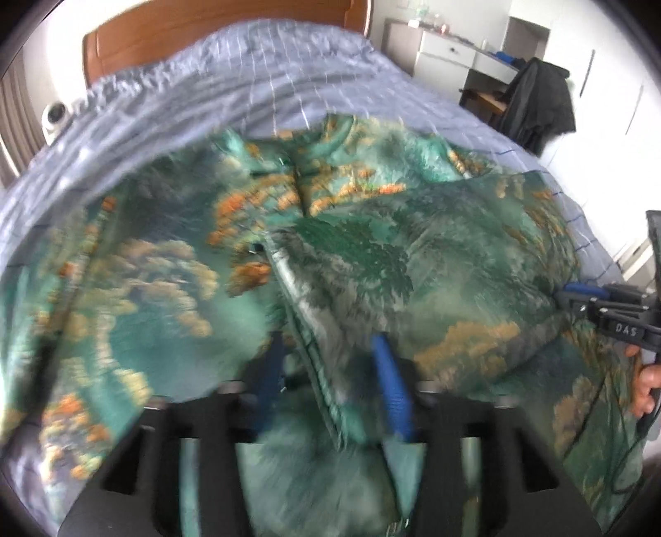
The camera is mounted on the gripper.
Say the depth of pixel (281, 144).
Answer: 0.251 m
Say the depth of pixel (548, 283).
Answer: 0.146 m
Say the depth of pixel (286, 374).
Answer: 0.126 m
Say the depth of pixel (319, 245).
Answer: 0.151 m
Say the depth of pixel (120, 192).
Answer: 0.183 m
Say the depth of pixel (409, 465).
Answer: 0.096 m
